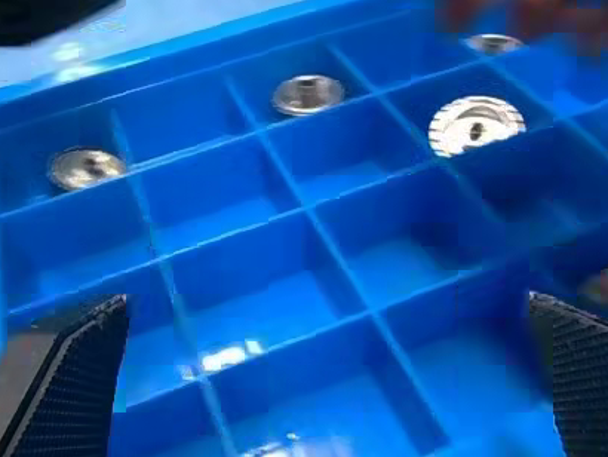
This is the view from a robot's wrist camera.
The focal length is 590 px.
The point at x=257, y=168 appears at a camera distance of 24.0 centimetres.
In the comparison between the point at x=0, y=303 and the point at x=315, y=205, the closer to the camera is the point at x=0, y=303.
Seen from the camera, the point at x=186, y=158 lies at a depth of 22.4 centimetres.
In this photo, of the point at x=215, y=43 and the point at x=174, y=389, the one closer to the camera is the point at x=174, y=389.
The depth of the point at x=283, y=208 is 23.2 centimetres.
